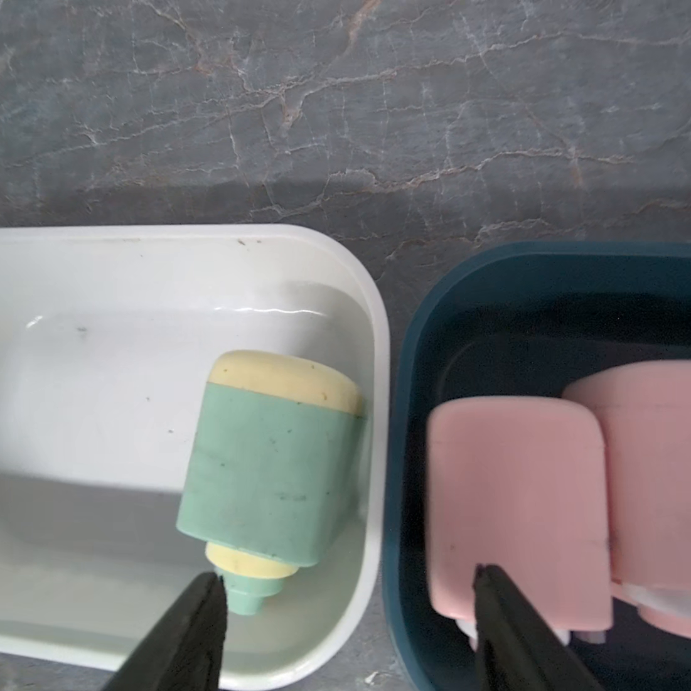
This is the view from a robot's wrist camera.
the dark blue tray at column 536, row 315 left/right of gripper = right
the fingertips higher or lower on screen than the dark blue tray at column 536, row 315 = lower
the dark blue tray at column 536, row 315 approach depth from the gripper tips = 136mm
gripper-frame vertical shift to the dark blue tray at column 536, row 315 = up by 15mm
